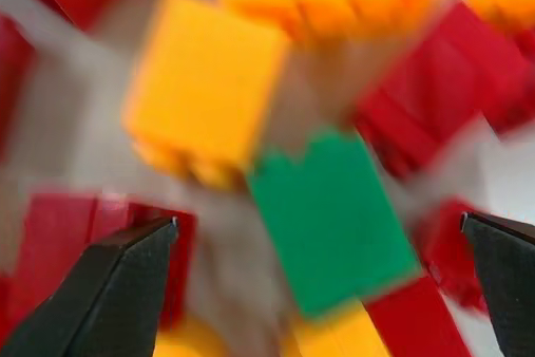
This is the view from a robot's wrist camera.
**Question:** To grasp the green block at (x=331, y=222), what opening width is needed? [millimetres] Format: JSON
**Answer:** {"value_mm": 31}

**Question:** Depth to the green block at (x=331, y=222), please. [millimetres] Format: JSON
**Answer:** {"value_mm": 104}

